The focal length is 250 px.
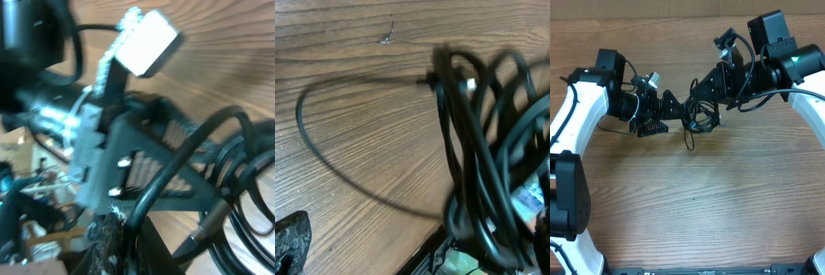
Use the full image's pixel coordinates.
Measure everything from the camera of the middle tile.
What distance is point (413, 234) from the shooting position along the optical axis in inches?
16.51

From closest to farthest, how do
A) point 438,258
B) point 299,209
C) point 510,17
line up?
1. point 299,209
2. point 510,17
3. point 438,258

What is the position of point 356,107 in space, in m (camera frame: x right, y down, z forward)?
(-0.051, -0.028, 0.231)

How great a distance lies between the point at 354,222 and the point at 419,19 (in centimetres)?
23.3

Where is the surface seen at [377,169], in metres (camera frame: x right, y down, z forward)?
(-0.040, 0.036, 0.285)

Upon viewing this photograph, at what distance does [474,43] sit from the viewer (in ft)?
1.21

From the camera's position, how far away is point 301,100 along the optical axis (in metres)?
0.19

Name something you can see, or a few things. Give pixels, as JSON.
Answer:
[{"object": "loose strand", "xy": [307, 140]}, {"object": "coil", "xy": [515, 153]}]

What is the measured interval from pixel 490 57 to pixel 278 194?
388mm

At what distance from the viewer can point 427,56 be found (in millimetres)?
290

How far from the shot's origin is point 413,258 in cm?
44.8

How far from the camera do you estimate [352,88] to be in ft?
0.72

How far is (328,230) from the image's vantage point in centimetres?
25.5

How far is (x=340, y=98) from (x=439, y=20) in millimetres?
155

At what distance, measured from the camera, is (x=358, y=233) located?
0.30 meters

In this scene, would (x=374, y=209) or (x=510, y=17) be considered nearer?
(x=374, y=209)

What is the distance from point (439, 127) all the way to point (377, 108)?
14.0 centimetres

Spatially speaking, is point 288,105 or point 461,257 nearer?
point 288,105
